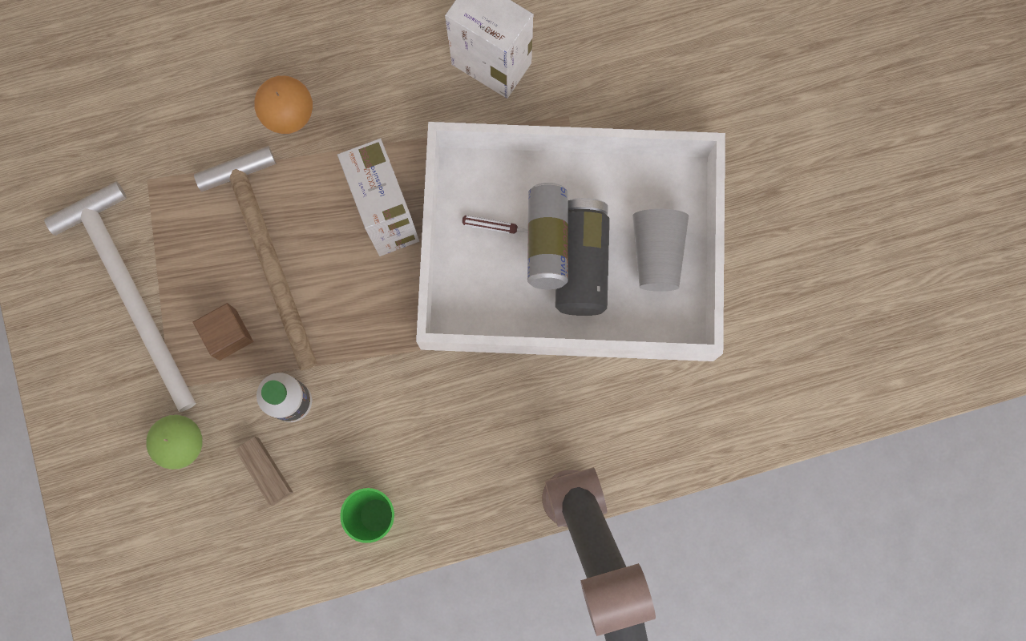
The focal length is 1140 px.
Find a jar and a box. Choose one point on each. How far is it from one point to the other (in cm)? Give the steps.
Jar: pixel (586, 259), depth ≈ 150.9 cm
Box: pixel (378, 197), depth ≈ 143.4 cm
Offset in the image plane ≈ 27.6 cm
Depth offset = 150.9 - 143.4 = 7.5 cm
Distance = sqrt(offset in the image plane^2 + depth offset^2) = sqrt(27.6^2 + 7.5^2) = 28.6 cm
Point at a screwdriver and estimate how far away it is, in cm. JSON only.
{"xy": [491, 224], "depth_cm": 157.3}
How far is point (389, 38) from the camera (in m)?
1.641
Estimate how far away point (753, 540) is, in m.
2.211
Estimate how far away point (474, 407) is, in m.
1.551
